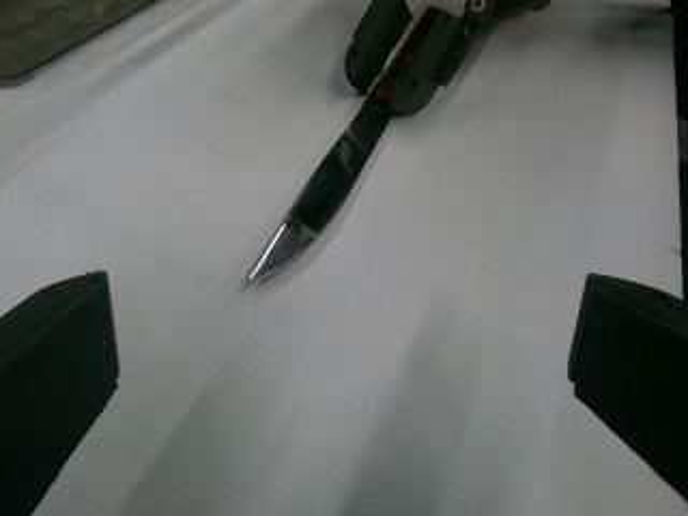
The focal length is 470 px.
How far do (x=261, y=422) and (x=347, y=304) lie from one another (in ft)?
0.148

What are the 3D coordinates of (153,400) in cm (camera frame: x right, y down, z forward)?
(-5.0, 3.8, 11.8)

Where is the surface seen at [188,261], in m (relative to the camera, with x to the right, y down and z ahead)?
(-0.050, 0.001, 0.145)

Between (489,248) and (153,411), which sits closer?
(153,411)

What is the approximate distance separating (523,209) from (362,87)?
0.286ft

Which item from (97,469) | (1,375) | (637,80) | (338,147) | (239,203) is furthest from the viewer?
(637,80)

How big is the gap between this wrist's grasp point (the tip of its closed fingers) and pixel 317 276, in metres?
0.038

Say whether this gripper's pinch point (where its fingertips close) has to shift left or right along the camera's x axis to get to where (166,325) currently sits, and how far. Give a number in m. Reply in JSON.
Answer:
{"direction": "left", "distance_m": 0.050}

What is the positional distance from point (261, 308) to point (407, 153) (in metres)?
0.095

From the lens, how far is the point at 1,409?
0.057 meters

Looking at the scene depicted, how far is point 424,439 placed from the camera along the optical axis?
127 mm

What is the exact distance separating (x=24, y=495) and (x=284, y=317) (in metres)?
0.085

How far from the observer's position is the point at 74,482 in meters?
0.104

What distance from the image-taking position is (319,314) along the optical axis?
14.3 centimetres

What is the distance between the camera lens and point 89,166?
16.0 cm

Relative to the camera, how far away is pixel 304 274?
0.151 meters

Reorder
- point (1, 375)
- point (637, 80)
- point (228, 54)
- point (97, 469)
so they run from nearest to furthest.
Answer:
1. point (1, 375)
2. point (97, 469)
3. point (228, 54)
4. point (637, 80)

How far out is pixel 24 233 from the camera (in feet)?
0.456

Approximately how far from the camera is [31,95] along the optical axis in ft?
0.574

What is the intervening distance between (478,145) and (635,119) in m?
0.096

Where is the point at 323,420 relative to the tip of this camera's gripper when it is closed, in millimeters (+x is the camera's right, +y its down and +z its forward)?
(-5, 36, 11)

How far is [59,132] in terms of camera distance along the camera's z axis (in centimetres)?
16.7

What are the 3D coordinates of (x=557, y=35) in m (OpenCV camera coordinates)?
(0.126, -0.132, 0.287)

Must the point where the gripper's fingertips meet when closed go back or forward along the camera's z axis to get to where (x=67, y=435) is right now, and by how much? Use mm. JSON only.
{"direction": "back", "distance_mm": 42}

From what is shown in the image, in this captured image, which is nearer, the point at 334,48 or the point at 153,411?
the point at 153,411

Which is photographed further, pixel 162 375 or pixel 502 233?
pixel 502 233

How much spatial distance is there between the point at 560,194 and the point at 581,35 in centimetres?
15.3
